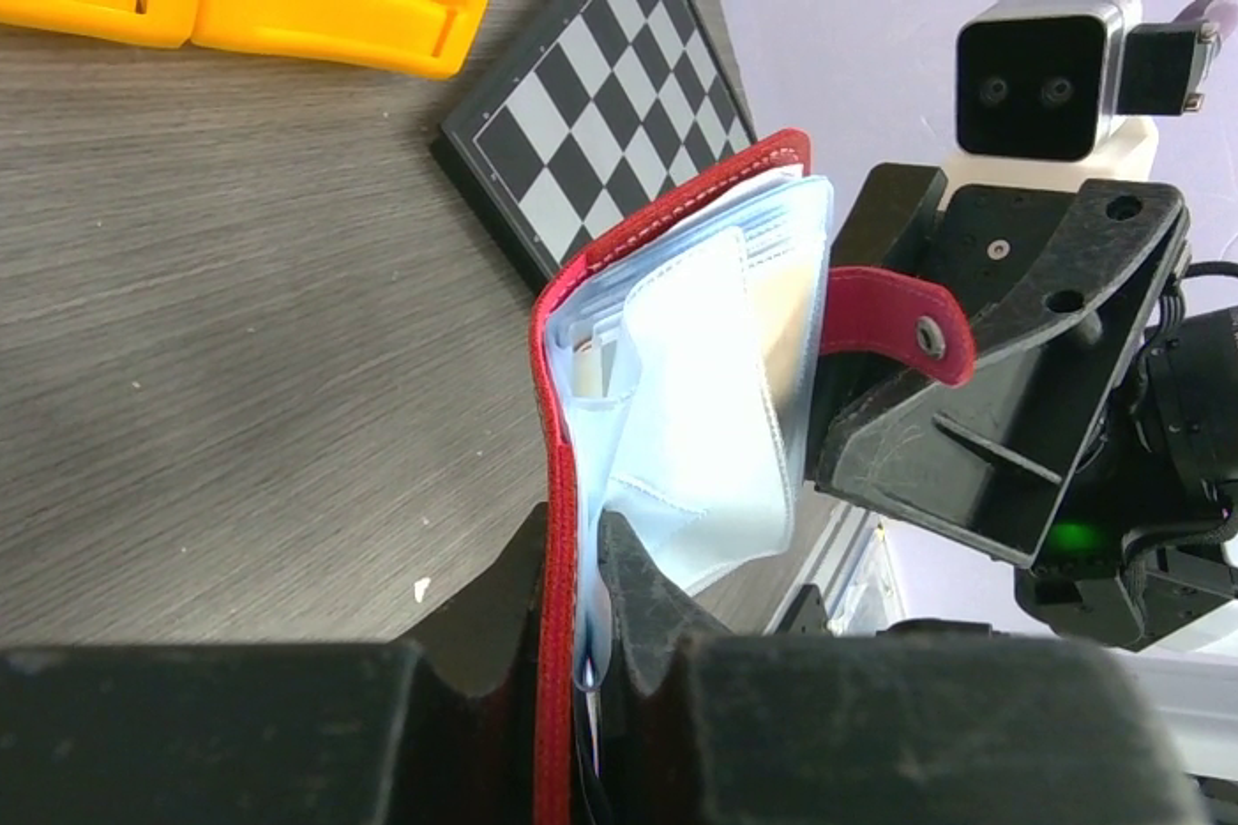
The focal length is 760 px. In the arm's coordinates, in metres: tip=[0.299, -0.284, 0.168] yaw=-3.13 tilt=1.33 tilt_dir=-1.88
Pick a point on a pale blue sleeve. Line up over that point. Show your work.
Pale blue sleeve: at (705, 426)
Going straight down, the gripper lands at: (195, 572)
Gap right in the picture ≈ 0.009 m
Gap up in the picture ≈ 0.016 m
Picture right, in the arm's axes = (cos(yaw), sin(yaw)) = (cos(-3.13), sin(-3.13)) = (-1.000, -0.012)
Picture up, in the arm's axes = (-sin(yaw), cos(yaw)) = (0.012, -1.000)
Move = gap right × picture right + gap up × picture up = 0.009 × (-1.000, -0.012) + 0.016 × (0.012, -1.000) = (-0.009, -0.016) m
Target = tip + move = (0.299, -0.284) + (-0.009, -0.016) = (0.290, -0.300) m
Length of the move = √((-0.009)² + (-0.016)²) = 0.018 m
Lined up before moving (within 0.02 m)? 0.018 < 0.02, so yes
